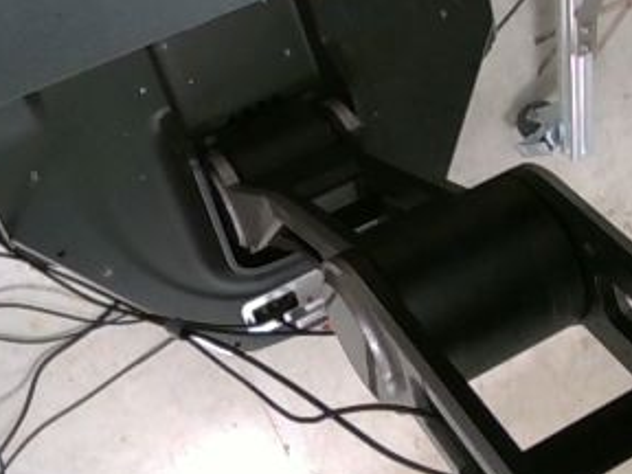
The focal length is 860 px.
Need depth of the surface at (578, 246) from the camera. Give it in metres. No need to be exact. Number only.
0.58
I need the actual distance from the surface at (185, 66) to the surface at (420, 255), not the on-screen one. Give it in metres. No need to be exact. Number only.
0.44
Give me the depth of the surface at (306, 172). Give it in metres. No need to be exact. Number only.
0.91
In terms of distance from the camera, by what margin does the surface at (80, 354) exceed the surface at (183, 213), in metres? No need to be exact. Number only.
0.33
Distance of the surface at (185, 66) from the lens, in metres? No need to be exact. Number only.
0.92
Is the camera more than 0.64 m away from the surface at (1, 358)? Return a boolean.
true
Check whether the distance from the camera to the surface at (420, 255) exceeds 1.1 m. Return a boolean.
false
